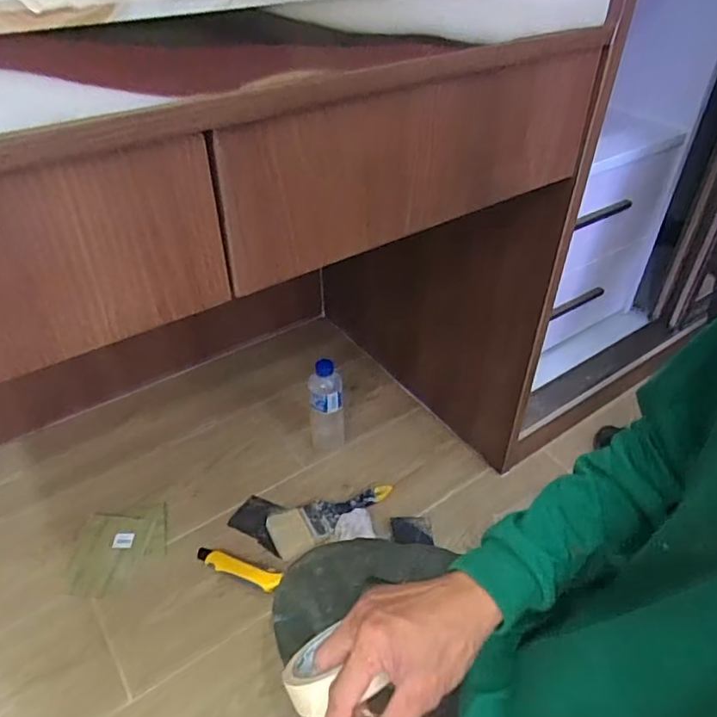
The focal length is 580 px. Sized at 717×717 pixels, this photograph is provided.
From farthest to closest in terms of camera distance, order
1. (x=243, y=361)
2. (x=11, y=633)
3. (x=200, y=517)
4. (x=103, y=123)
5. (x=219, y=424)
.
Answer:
(x=243, y=361) → (x=219, y=424) → (x=200, y=517) → (x=11, y=633) → (x=103, y=123)

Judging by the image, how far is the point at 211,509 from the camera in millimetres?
1044

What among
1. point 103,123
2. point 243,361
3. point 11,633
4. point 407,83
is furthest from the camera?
point 243,361

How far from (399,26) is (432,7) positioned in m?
0.030

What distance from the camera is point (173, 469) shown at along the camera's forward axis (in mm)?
1092

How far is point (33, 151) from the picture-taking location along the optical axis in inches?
13.89

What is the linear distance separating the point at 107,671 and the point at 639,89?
1.322 metres

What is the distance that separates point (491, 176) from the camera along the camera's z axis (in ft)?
2.075

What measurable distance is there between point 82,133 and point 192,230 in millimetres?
114

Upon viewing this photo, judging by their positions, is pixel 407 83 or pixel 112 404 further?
pixel 112 404

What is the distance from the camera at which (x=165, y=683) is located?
82.5cm

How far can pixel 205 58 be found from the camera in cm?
38.5

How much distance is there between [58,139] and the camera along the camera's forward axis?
1.168 feet

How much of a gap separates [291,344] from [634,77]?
35.29 inches

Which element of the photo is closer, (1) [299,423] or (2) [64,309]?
(2) [64,309]

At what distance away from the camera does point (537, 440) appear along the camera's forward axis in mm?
1131

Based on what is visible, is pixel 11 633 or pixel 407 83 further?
pixel 11 633

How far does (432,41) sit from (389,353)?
823mm

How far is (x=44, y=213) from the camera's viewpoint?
1.271ft

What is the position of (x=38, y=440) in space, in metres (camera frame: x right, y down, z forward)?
(-0.624, 0.159, 1.139)

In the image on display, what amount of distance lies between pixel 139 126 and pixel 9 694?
822 mm

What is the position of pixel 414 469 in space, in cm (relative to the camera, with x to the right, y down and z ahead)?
(10.9, 21.5, 111.5)

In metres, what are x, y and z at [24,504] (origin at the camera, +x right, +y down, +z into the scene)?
(-0.622, 0.273, 1.090)
